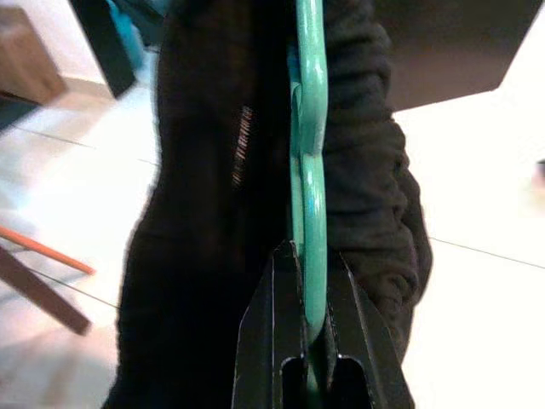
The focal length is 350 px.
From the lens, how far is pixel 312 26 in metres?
0.069

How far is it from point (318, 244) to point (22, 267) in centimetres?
90.6

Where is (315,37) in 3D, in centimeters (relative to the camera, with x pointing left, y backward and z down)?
(-0.9, -6.9, -3.2)

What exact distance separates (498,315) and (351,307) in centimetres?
92.6

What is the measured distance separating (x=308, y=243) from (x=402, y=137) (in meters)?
0.081

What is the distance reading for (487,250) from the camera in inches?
35.42

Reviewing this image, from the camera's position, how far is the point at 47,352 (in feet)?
2.989

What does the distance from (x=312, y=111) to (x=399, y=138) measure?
7.4 cm

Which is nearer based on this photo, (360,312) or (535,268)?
(360,312)

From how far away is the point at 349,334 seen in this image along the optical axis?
0.217ft

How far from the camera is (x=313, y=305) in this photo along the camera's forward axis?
7.0cm

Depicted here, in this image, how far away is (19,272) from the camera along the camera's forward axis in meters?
0.761

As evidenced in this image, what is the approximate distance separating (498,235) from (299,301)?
3.441 feet

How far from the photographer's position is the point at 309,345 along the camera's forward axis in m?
0.068

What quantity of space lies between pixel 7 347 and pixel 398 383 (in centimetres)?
121.3

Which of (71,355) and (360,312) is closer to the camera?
(360,312)

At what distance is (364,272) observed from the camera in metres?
0.113

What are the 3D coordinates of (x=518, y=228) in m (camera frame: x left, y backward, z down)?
(-0.669, -0.927, 0.092)

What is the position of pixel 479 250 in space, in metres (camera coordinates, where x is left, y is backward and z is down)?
(-0.549, -0.904, 0.145)

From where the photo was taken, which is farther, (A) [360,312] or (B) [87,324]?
(B) [87,324]

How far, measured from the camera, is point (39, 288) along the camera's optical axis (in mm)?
811
